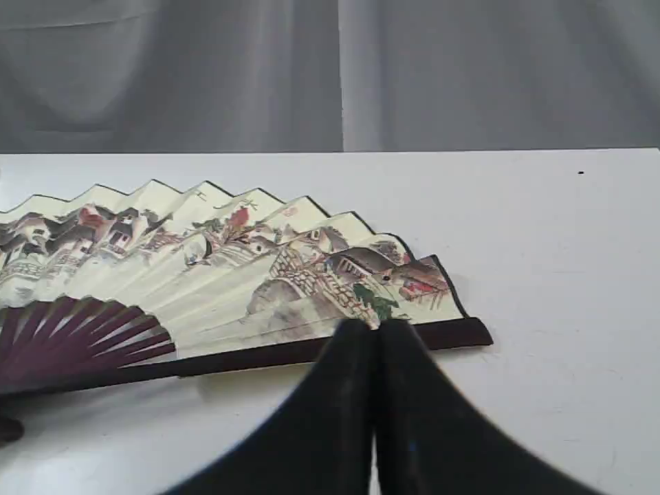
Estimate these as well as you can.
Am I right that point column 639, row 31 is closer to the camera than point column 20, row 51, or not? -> yes
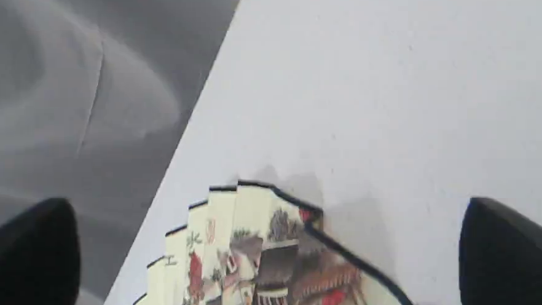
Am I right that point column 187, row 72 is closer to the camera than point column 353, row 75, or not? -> no
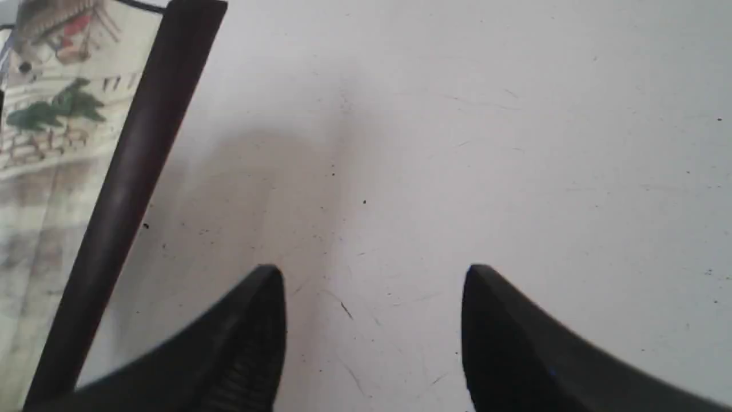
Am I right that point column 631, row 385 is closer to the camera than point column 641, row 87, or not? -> yes
